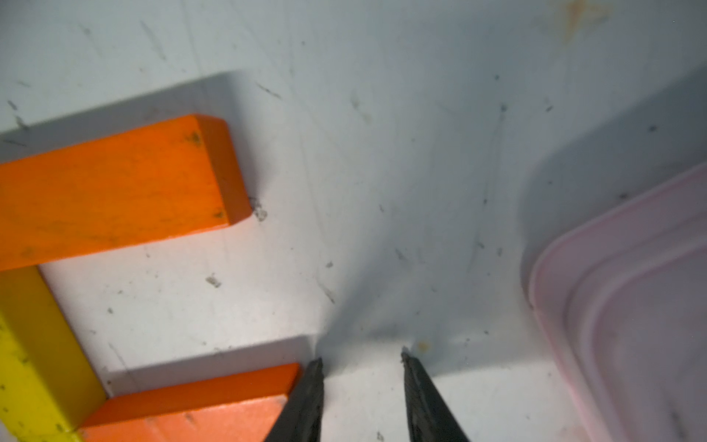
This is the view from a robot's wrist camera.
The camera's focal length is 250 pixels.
(1) how far from the orange block at column 146, row 185 are the gripper tips right now
a: 35.5 centimeters
b: 8.9 centimeters
c: 17.8 centimeters
Solution: b
